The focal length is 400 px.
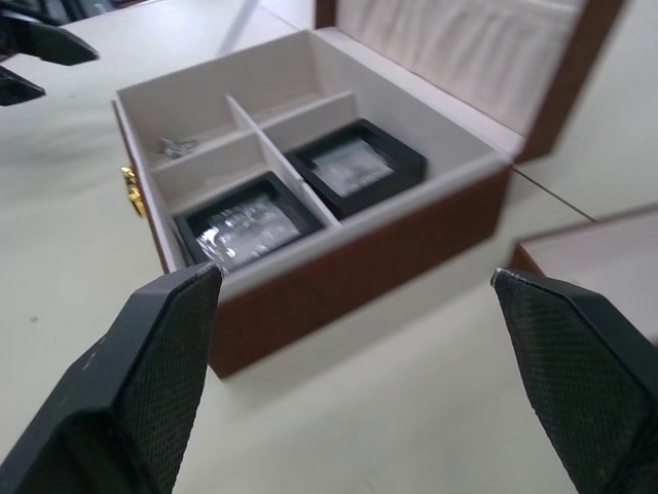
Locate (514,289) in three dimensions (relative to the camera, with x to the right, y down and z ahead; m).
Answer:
(0.044, 0.010, 0.093)

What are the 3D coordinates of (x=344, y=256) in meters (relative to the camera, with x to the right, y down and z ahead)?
(0.008, 0.004, 0.183)

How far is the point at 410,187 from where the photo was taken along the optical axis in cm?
24.8

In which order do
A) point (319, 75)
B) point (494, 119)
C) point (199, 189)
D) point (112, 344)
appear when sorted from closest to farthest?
point (112, 344)
point (494, 119)
point (199, 189)
point (319, 75)

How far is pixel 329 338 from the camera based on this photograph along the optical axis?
0.655 feet

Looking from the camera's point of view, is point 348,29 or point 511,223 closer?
point 511,223

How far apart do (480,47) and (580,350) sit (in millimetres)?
191

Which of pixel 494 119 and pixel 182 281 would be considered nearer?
pixel 182 281

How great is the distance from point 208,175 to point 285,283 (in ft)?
0.470

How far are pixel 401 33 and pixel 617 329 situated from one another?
0.246m

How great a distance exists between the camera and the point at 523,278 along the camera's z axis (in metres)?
0.090

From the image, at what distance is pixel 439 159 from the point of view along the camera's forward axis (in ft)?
0.767

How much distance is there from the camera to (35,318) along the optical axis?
22.6cm

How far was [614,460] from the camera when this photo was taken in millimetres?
63

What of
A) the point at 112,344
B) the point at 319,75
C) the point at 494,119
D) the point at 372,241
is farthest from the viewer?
the point at 319,75

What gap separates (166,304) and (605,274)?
0.208 meters

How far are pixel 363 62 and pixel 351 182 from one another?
0.088 metres

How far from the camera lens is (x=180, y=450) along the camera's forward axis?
2.90 inches

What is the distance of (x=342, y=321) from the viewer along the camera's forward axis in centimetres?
20.5

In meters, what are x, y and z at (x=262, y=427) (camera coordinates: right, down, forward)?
(-0.028, 0.078, 0.173)

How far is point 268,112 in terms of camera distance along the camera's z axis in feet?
1.103

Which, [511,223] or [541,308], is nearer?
[541,308]

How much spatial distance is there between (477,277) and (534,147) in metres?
0.071
